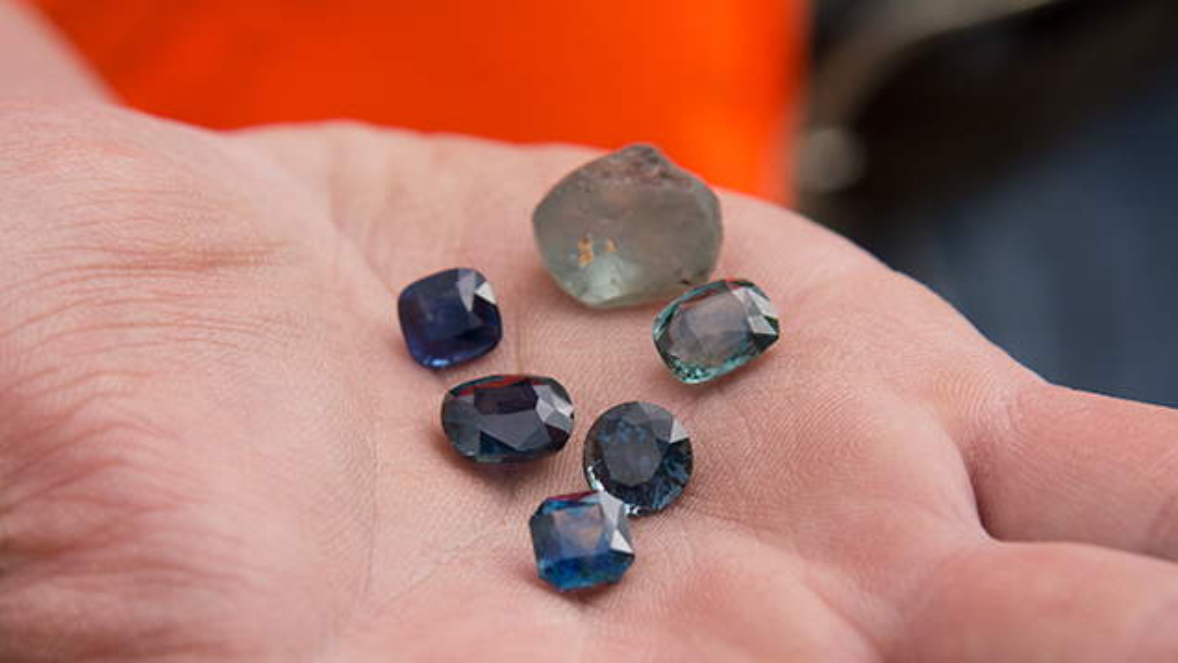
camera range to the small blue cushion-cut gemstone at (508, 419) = 8.9 cm
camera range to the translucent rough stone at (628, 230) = 10.3 cm
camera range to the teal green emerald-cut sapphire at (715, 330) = 9.2 cm
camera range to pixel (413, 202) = 11.3 cm
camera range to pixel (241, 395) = 8.1 cm
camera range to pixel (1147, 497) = 7.5 cm
